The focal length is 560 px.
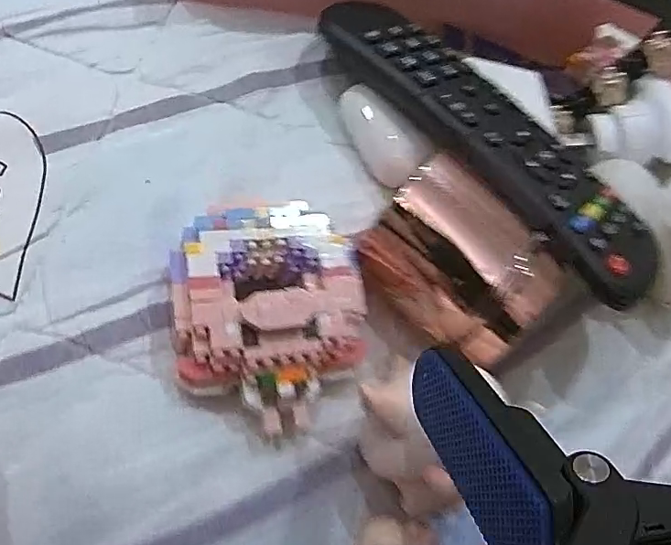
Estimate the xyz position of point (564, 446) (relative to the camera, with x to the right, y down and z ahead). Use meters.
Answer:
(0.079, 0.058, 0.171)

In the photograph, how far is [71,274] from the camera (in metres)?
0.15

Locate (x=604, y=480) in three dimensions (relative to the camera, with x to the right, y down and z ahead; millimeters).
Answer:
(45, 34, 79)

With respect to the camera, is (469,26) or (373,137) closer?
(373,137)

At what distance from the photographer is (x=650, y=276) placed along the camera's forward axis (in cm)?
15.8

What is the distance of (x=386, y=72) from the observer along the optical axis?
0.587ft

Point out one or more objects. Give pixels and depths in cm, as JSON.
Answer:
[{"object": "black remote", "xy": [480, 133], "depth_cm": 17.1}, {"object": "small pink plush", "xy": [425, 499], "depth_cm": 13.3}, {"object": "rose-gold box", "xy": [462, 261], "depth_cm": 14.8}, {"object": "pink block model", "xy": [262, 306], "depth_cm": 13.9}]

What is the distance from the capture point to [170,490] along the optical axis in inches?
5.23

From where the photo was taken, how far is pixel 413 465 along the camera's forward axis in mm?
132

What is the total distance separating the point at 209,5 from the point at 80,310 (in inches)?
5.39

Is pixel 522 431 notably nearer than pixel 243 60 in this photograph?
Yes

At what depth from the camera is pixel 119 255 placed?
153 millimetres

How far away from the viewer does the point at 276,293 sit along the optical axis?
0.464 ft

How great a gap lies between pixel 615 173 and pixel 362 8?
0.12m

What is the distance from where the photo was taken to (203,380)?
13.9 cm

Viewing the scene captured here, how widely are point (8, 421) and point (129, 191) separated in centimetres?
7.8

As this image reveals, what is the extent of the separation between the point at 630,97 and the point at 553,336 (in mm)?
109

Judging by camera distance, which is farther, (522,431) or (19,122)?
(19,122)
